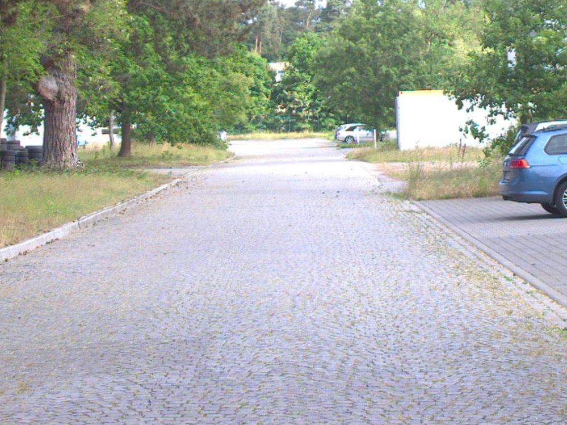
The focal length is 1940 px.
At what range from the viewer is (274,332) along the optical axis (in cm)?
1421

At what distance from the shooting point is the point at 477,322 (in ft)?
49.8

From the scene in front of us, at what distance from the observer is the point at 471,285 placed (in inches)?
735

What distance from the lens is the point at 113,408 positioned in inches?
409

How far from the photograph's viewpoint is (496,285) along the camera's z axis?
18659mm

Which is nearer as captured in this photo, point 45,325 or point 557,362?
point 557,362

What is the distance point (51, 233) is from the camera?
2787cm

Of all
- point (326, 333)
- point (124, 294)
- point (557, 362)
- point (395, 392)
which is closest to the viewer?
point (395, 392)

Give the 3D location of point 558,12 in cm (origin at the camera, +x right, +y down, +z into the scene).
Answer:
(612, -443, 4315)

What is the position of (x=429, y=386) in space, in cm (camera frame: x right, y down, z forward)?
(85, 100, 1129)

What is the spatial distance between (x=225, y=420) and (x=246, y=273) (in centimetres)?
998

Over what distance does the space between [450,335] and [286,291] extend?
12.0ft

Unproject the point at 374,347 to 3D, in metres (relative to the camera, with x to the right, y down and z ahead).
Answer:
(0.62, 0.91, 13.20)

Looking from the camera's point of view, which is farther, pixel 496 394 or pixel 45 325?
pixel 45 325

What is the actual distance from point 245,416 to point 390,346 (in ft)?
11.2

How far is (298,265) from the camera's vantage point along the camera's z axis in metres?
21.0

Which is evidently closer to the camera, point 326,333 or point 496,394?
point 496,394

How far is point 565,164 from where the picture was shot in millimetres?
31397

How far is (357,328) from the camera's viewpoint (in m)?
14.5

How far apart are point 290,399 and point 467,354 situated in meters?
2.52

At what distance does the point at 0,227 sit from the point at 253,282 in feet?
28.9

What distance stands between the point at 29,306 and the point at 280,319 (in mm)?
2953

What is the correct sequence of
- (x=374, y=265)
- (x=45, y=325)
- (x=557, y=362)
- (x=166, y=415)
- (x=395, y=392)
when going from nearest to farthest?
(x=166, y=415), (x=395, y=392), (x=557, y=362), (x=45, y=325), (x=374, y=265)
